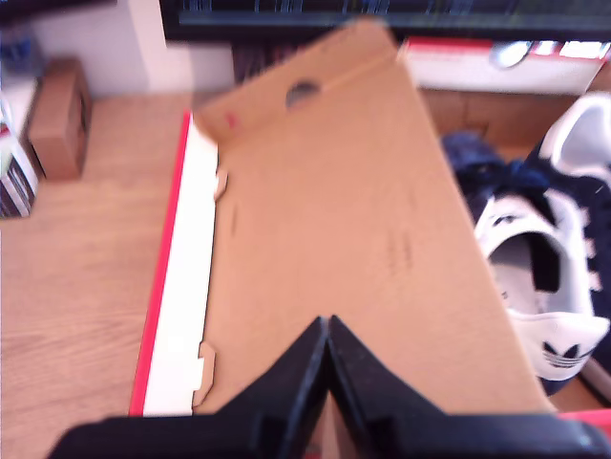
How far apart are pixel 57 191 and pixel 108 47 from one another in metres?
0.192

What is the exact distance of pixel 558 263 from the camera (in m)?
0.307

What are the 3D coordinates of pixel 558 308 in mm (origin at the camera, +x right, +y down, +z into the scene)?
(164, 47, 294)

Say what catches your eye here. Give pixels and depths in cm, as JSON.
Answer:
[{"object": "open lid", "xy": [335, 220], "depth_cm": 30.8}, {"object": "blue shoe", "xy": [534, 278], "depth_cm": 33.0}]

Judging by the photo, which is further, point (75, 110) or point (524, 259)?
point (75, 110)

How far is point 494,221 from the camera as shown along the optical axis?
0.304m

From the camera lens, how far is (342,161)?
1.117 ft

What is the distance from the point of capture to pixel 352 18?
0.396 m

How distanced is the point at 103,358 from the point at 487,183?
0.306m

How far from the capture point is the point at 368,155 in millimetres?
329

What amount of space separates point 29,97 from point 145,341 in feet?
1.025

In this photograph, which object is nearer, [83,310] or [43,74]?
[83,310]

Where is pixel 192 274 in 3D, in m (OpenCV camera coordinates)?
(-0.095, 0.028, 0.330)

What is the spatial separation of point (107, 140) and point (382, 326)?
387 mm

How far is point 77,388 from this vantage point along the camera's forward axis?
0.292m

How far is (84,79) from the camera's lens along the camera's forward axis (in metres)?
0.504

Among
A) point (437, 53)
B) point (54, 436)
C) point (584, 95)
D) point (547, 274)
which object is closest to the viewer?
point (54, 436)

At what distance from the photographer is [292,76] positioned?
413mm
